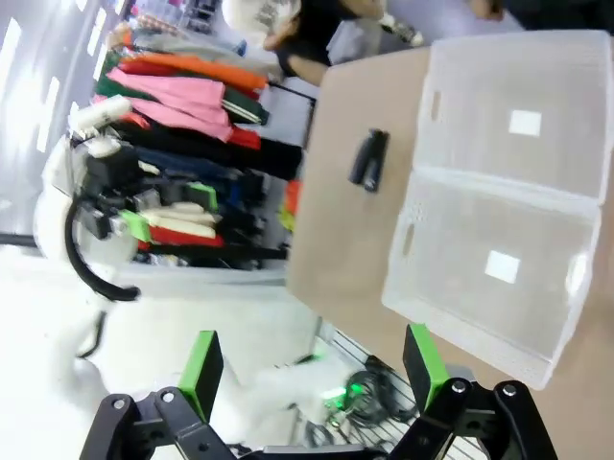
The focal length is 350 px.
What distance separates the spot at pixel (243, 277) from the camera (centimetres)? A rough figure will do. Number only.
224

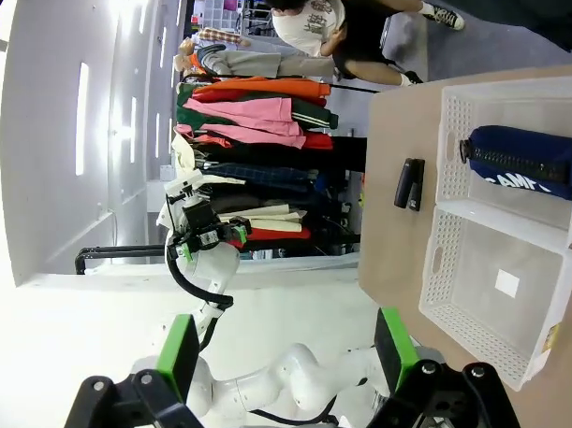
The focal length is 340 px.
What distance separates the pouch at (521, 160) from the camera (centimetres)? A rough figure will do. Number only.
36

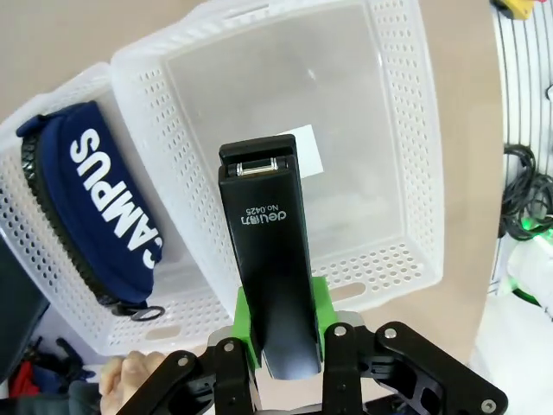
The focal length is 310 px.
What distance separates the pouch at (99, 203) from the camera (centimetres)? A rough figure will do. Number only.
25

